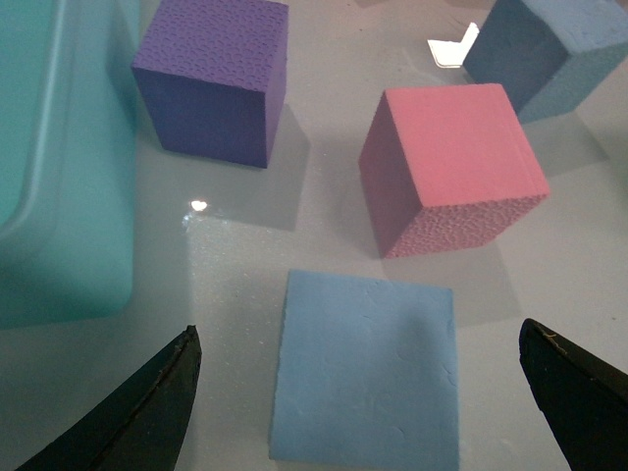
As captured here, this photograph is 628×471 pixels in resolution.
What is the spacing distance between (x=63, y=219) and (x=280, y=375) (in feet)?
0.260

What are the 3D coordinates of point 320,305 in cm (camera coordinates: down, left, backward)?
(2.2, -0.2, -13.3)

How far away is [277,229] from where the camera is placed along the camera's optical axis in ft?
0.695

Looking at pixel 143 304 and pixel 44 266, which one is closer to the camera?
pixel 44 266

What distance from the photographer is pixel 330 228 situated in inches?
8.49

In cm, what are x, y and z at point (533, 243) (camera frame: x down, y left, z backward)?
(0.1, -12.8, -22.6)

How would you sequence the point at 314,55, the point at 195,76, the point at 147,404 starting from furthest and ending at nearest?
the point at 314,55
the point at 195,76
the point at 147,404

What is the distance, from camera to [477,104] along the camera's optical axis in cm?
17.7

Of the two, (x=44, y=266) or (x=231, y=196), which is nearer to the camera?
(x=44, y=266)

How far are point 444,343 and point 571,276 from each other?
0.136 m

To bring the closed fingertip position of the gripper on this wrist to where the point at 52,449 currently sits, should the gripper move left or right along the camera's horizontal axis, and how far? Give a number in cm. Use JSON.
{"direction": "left", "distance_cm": 5.2}

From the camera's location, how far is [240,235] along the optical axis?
208 mm

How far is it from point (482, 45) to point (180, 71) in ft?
0.637

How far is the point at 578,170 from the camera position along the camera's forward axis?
253 millimetres

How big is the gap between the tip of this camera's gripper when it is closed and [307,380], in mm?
33

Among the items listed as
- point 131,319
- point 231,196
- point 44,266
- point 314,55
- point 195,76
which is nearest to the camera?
point 44,266

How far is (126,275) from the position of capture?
0.173 metres

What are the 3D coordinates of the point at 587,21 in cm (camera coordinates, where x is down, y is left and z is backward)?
(-12.0, -14.8, -21.1)

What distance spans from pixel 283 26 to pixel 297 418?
0.167m

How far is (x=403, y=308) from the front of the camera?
0.136 meters

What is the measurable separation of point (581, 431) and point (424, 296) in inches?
2.50

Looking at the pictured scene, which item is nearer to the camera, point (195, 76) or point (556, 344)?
point (556, 344)

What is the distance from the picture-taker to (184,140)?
0.207 meters

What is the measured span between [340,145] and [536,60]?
0.119 meters

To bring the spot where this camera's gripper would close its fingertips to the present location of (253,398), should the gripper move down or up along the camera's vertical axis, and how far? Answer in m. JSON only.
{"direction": "down", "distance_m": 0.050}

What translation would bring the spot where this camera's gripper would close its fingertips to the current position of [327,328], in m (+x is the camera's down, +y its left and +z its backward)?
(0.008, 0.004, -0.029)

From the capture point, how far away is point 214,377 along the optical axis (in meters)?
0.179
